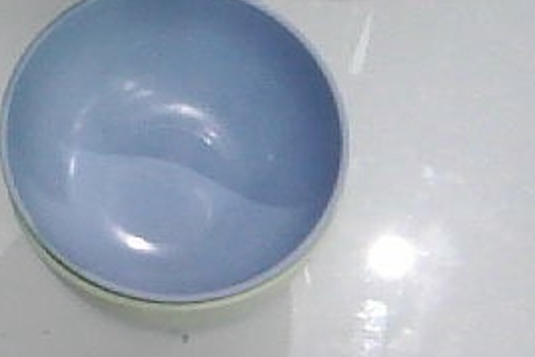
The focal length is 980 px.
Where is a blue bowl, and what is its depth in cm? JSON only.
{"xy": [174, 126], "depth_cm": 44.2}
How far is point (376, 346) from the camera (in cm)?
41.4
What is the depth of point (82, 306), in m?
0.428
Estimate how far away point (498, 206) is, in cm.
44.8
